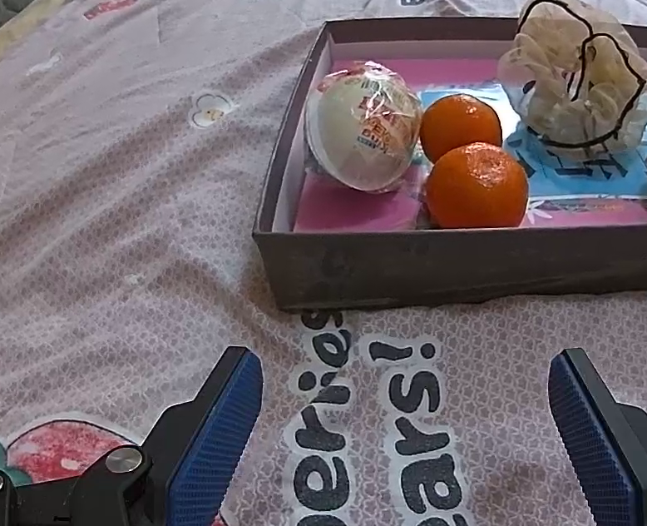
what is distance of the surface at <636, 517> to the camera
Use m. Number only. 0.06
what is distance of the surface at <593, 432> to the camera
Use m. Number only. 0.08
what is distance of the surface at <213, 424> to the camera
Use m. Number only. 0.10
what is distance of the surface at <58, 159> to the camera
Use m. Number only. 0.28
